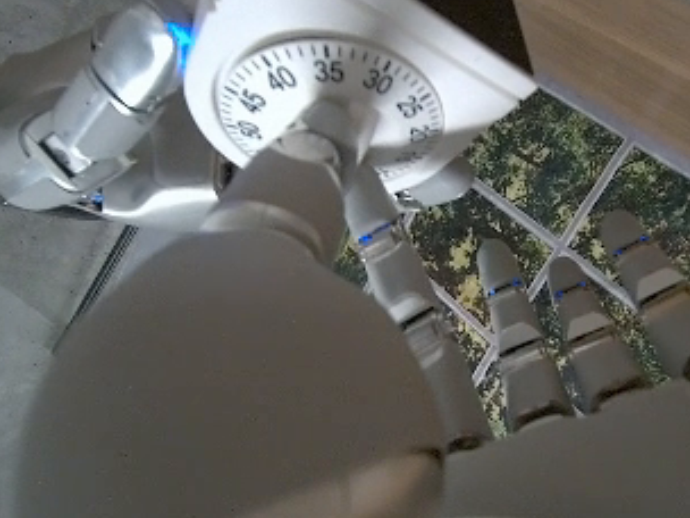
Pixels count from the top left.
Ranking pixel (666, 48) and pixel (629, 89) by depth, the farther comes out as pixel (629, 89).
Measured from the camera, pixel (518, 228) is 58.8 centimetres away.
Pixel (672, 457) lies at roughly 5.4 centimetres from the camera.
